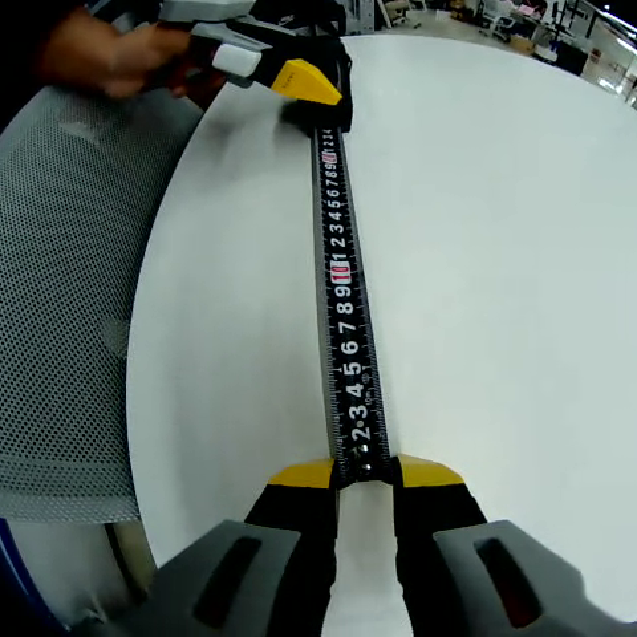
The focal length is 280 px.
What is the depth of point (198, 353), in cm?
14.6
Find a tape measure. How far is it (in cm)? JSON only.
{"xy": [352, 377], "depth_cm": 12.5}
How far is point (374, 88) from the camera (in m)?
0.23
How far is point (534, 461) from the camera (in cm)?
12.1
